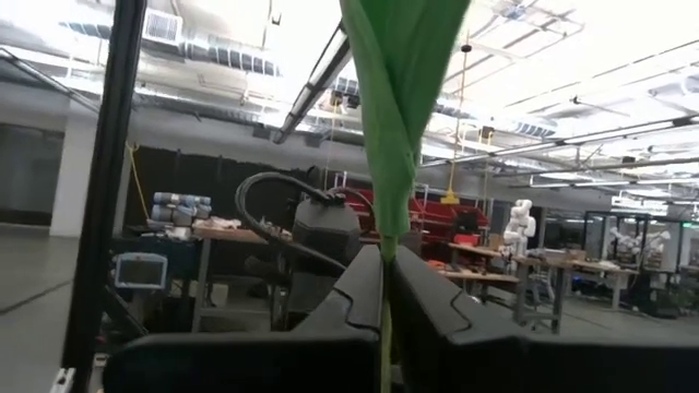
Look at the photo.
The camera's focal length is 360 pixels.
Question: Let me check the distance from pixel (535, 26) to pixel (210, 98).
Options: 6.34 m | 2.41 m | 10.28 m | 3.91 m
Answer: 3.91 m

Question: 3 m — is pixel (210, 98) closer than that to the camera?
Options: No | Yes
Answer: No

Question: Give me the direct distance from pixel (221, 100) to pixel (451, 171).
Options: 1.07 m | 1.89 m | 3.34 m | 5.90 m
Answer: 3.34 m

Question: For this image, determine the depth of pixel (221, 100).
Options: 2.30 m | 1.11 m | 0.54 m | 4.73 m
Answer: 4.73 m

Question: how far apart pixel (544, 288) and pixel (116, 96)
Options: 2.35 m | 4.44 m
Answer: 4.44 m

